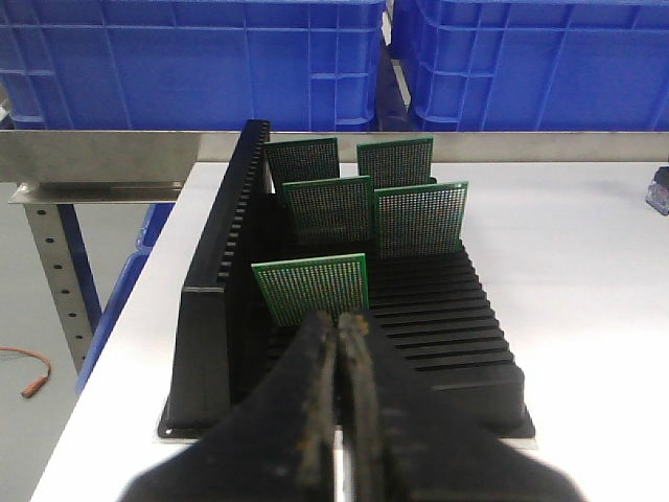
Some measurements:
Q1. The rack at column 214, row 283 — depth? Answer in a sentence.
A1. The depth is 9.8 in.

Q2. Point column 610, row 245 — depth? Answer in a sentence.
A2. The depth is 17.9 in.

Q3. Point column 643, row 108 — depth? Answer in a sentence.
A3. The depth is 22.6 in.

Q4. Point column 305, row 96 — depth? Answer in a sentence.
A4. The depth is 21.8 in.

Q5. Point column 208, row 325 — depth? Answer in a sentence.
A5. The depth is 9.9 in.

